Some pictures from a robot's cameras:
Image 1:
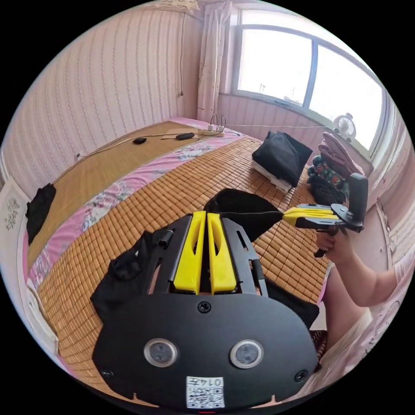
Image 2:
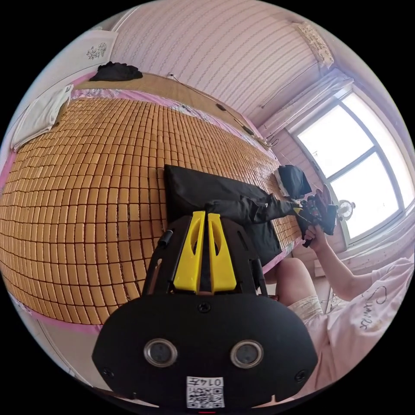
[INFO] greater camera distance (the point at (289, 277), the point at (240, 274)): the point at (289, 277)
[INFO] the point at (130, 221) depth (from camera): 23.5 cm
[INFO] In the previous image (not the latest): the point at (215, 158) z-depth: 69.9 cm
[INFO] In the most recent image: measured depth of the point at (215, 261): 7.5 cm
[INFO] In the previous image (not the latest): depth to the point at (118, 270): 28.8 cm
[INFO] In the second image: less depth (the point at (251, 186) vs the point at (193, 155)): the point at (193, 155)
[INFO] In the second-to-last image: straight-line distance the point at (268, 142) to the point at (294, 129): 109.8 cm
